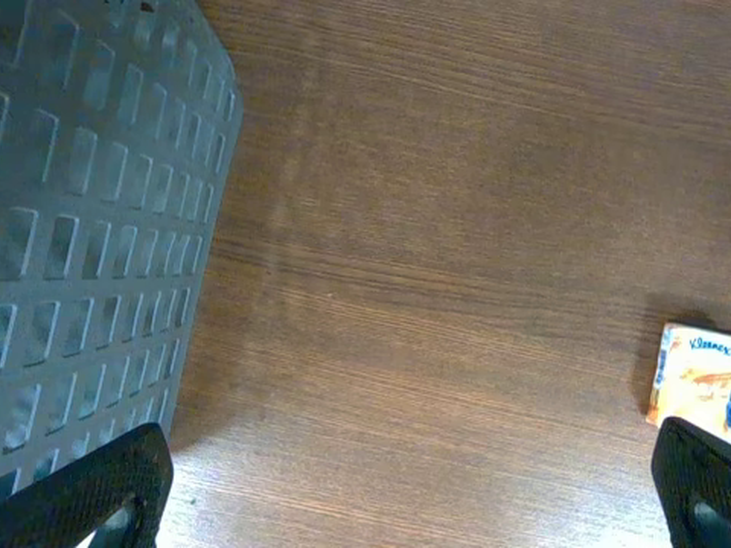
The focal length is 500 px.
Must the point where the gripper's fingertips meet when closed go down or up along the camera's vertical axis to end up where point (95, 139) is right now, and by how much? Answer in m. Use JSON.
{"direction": "up", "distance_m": 0.091}

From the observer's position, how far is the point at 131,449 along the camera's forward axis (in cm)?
8.6

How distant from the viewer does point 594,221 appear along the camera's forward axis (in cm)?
36.3

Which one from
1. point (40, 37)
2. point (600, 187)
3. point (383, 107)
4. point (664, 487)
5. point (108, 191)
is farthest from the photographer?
point (383, 107)

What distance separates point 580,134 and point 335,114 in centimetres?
19.2

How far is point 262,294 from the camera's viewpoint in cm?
40.0

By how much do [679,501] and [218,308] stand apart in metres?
0.367

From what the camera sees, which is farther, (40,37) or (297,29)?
(297,29)

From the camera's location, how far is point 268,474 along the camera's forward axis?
39.7cm

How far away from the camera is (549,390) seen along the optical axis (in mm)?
365

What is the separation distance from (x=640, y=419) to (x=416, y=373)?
0.174 meters

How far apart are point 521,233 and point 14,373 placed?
31.3cm

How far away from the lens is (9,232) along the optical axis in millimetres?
189

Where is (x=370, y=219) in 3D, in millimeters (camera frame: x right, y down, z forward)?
(5, -42, 388)

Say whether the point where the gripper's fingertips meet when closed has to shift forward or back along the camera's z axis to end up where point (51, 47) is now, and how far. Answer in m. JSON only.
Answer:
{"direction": "forward", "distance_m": 0.090}

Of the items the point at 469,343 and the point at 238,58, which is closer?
the point at 469,343

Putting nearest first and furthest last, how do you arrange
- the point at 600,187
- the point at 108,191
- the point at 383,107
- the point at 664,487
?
the point at 664,487, the point at 108,191, the point at 600,187, the point at 383,107

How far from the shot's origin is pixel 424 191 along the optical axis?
383mm

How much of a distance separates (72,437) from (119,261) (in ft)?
0.300

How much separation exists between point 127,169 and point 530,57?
0.971 feet

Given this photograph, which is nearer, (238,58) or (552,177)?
(552,177)

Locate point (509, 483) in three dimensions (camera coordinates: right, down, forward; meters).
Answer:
(0.111, 0.161, 0.369)

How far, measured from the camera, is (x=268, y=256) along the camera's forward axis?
40.0cm

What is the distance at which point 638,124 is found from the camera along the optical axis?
359mm

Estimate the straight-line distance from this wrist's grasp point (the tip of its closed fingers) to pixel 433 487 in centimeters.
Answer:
31.5

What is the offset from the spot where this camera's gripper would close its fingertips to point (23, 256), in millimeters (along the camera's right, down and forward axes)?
(-137, -40, 104)

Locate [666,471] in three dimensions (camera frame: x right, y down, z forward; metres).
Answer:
(0.056, 0.037, 0.086)
